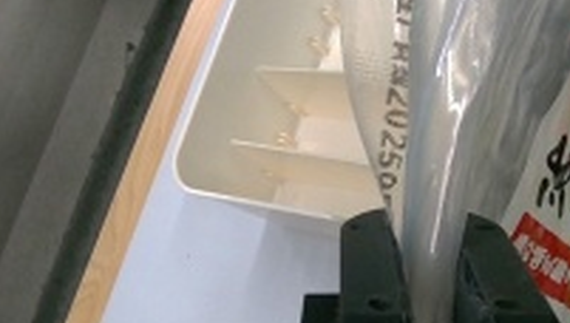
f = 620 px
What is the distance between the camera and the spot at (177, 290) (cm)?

44.8

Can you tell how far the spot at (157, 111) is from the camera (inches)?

22.2

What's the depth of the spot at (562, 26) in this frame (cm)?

11.3

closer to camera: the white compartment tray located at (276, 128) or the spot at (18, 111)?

white compartment tray located at (276, 128)

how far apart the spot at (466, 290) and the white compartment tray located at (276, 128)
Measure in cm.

34.3

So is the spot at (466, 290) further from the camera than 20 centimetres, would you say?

No.

